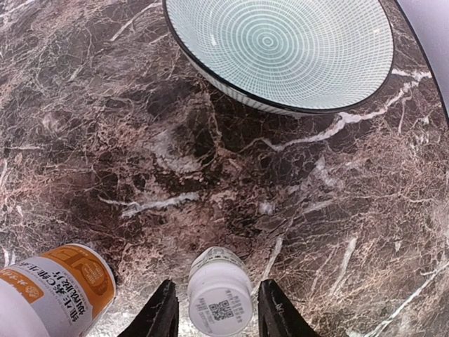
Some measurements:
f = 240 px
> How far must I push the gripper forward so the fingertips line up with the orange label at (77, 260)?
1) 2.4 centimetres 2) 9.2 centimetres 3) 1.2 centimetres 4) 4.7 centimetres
3
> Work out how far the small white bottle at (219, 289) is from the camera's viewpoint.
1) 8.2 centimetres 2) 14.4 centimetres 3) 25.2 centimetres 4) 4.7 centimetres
1
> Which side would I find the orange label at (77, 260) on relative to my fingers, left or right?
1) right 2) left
2
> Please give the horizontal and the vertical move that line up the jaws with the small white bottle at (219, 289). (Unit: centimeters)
Right 0.0 centimetres / up 1.1 centimetres
